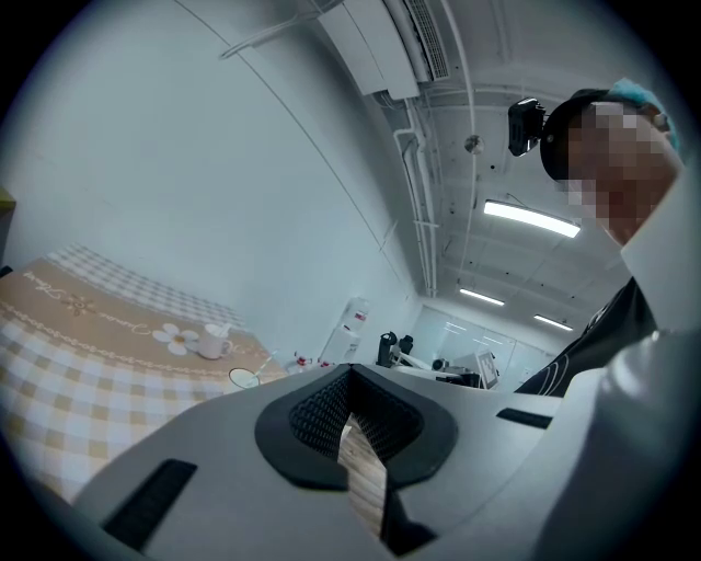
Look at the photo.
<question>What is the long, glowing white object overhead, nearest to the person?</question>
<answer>It is a ceiling light.</answer>
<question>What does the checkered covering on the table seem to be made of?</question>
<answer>Fabric or soft plastic</answer>
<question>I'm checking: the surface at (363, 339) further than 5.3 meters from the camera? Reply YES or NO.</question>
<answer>NO.</answer>
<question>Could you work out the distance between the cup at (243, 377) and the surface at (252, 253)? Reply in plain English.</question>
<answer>That's roughly 0.92 meters.</answer>
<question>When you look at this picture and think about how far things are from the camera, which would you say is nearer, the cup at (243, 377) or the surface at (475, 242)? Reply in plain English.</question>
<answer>The nearer one is the cup at (243, 377).</answer>
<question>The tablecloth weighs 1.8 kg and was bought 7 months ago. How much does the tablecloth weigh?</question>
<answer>The tablecloth weighs 1.8 kg.</answer>
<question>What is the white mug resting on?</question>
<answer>The white mug is on the table with the patterned tablecloth.</answer>
